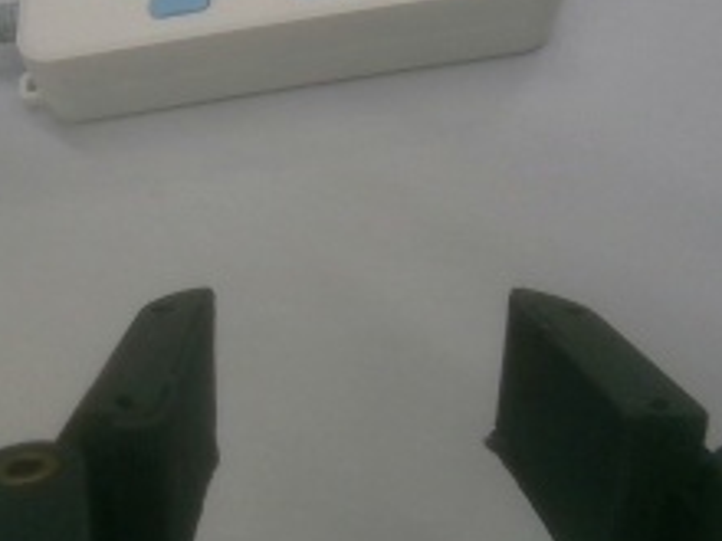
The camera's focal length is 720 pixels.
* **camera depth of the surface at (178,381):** 7.6 cm
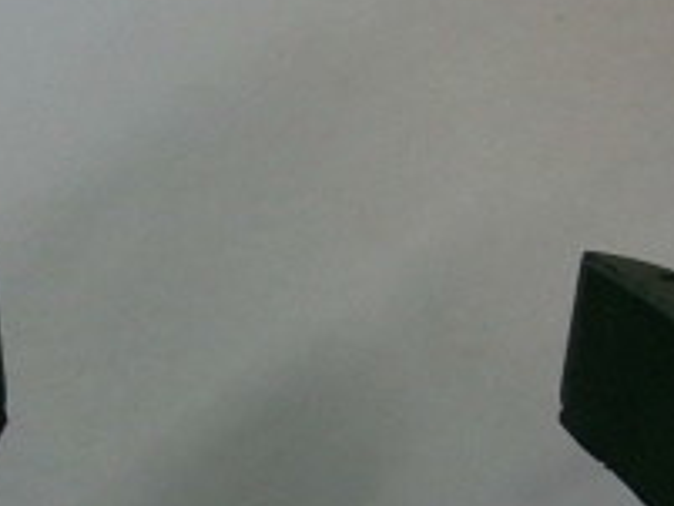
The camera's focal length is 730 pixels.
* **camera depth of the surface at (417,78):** 17.5 cm
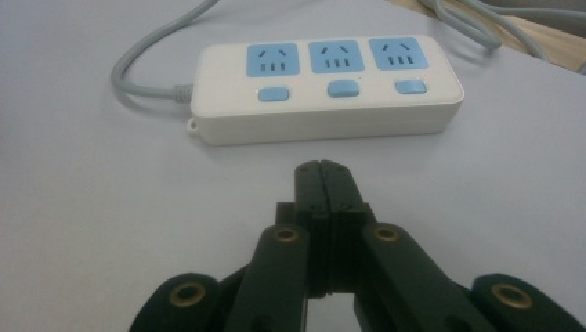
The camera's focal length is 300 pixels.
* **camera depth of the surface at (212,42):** 26.7 cm
